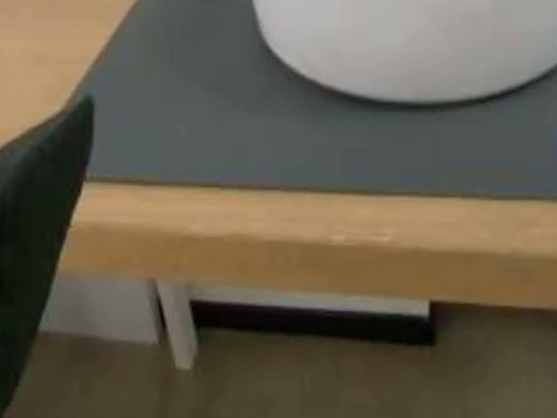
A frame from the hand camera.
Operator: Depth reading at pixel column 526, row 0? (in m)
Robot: approximately 0.257 m
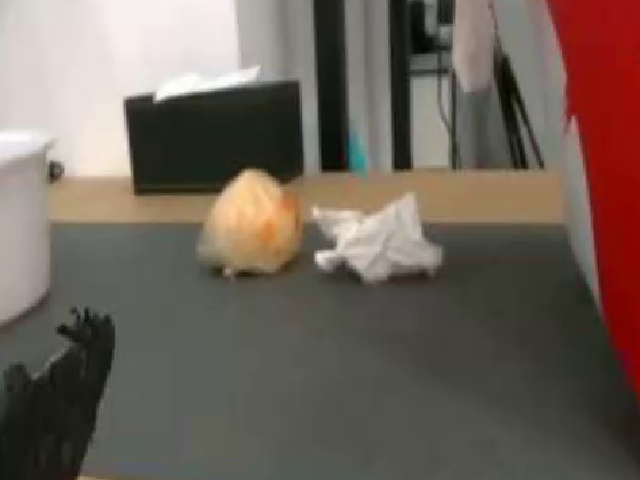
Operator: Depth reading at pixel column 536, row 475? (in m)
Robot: approximately 0.264 m
